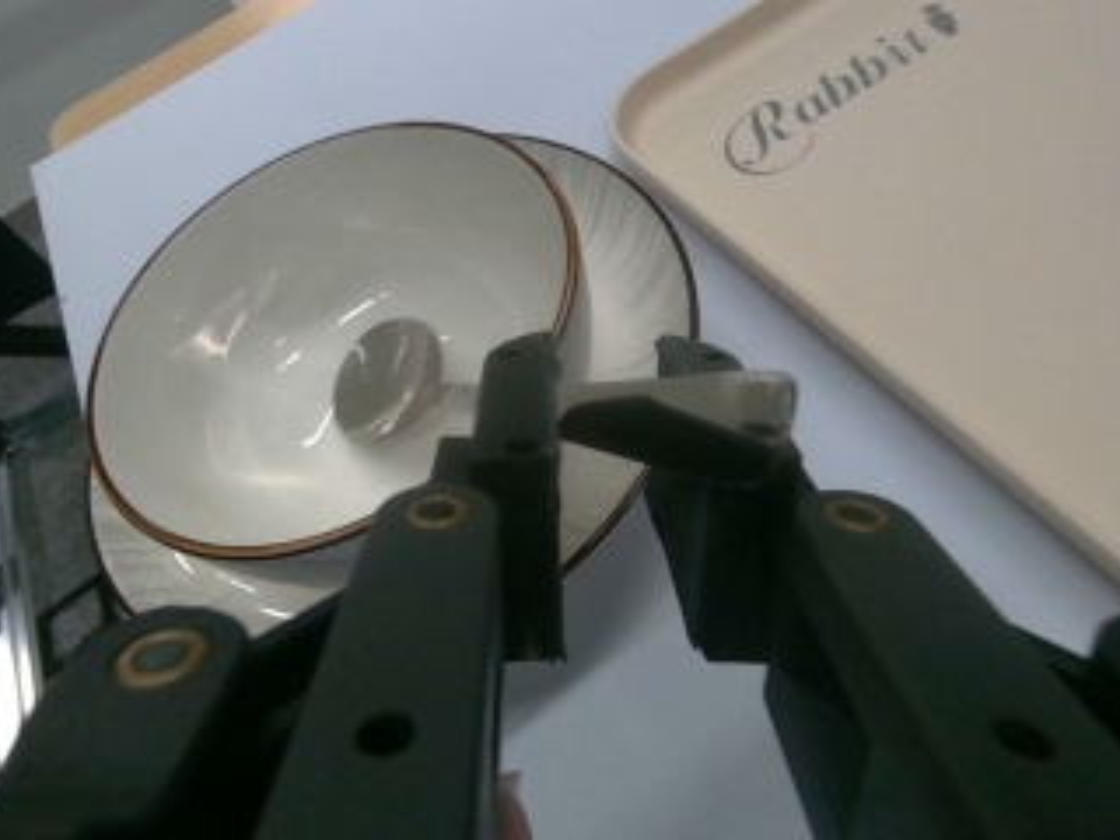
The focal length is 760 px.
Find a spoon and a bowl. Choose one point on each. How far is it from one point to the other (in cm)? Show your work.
Spoon: pixel (390, 372), depth ≈ 20.6 cm
Bowl: pixel (407, 222), depth ≈ 20.5 cm
Gap across the image ≈ 4.1 cm
Depth gap = 20.6 - 20.5 = 0.1 cm
Total distance = √(gap across the image² + depth gap²) = √(4.1² + 0.1²) = 4.1 cm
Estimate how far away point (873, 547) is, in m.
0.073
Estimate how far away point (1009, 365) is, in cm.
19.4
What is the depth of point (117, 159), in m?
0.373
